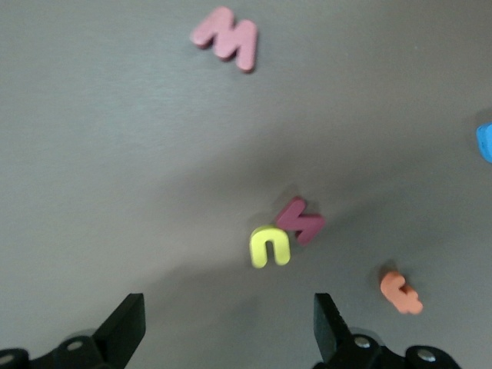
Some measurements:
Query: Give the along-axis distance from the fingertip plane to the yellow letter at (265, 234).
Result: Estimated 1.9cm.
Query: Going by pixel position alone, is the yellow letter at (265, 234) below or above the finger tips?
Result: In the shot, the yellow letter at (265, 234) is above the finger tips.
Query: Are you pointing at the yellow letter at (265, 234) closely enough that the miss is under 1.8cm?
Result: Nope.
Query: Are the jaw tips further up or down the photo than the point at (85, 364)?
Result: The jaw tips are further up in the photo.
